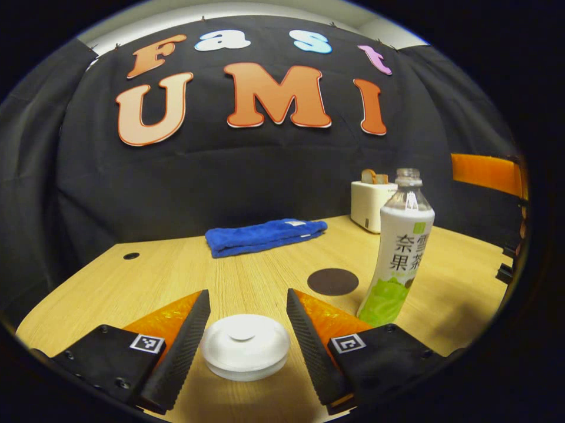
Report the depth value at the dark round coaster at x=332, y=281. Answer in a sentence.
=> The z-distance from the camera to the dark round coaster at x=332, y=281 is 14.0 in.
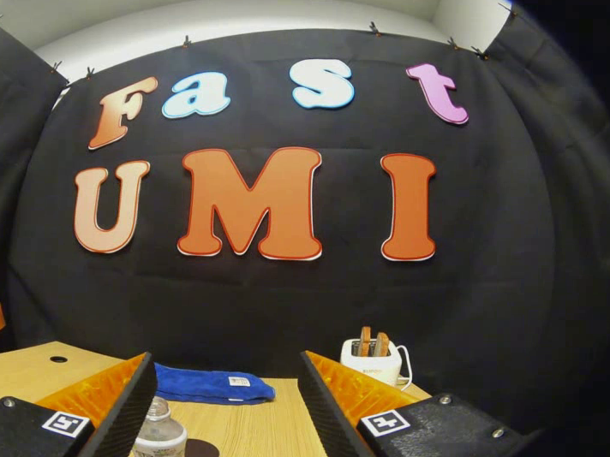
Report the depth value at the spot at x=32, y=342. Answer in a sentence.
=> The z-distance from the camera to the spot at x=32, y=342 is 16.3 in.
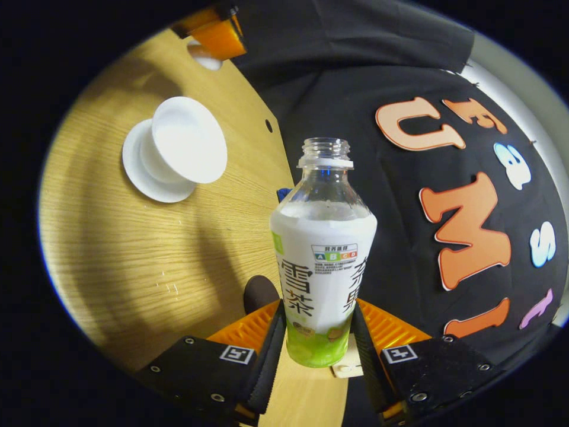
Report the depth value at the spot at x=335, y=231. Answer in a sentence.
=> The z-distance from the camera to the spot at x=335, y=231 is 3.0 in.
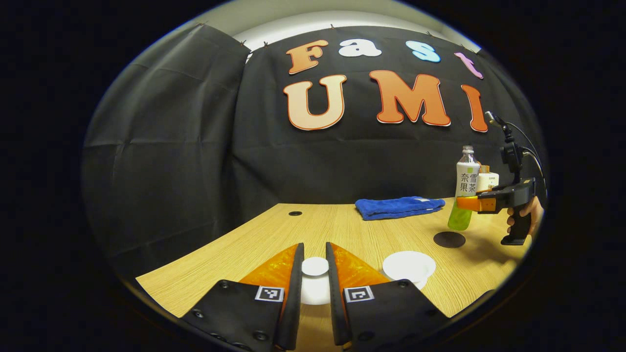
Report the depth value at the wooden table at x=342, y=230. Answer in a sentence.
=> The z-distance from the camera to the wooden table at x=342, y=230 is 20.1 in.
